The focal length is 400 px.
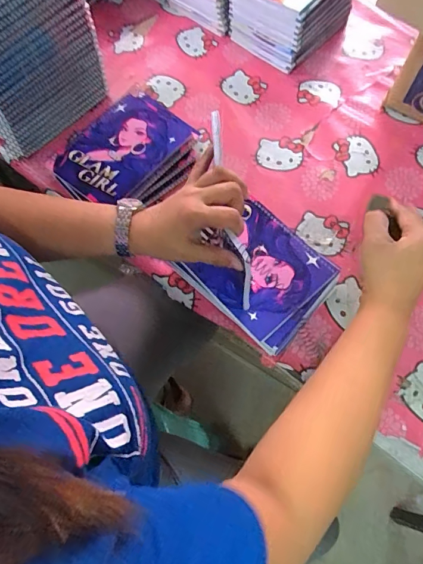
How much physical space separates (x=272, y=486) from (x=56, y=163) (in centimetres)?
55.1

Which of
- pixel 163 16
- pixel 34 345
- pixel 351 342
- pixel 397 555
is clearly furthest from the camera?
pixel 397 555

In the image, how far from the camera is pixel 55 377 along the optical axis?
28.4 cm

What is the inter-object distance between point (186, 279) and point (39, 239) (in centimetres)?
21.6

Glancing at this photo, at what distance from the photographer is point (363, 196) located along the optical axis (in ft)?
2.15

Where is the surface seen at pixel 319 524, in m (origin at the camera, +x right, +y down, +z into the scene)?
(0.079, 0.179, 0.296)

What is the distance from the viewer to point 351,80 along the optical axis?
2.468 feet

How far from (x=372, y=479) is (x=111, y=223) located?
3.609 feet

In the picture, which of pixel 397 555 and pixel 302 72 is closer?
pixel 302 72

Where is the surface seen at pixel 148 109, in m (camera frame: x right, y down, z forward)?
(-0.110, -0.299, 0.695)

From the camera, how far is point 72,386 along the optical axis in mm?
288

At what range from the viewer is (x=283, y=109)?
0.73 m

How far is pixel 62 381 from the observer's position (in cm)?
28.5

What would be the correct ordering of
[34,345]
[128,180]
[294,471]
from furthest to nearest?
[128,180] → [294,471] → [34,345]

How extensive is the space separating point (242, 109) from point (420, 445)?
24.04 inches

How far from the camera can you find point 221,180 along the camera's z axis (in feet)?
1.36

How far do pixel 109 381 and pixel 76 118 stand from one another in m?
0.56

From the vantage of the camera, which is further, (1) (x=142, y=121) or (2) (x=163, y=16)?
(2) (x=163, y=16)

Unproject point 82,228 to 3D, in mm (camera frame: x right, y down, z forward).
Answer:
(-141, -59, 438)

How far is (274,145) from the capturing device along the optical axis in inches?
27.58

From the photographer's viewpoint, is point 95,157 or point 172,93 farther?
point 172,93

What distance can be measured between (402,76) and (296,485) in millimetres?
657

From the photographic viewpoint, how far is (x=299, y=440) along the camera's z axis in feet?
1.16
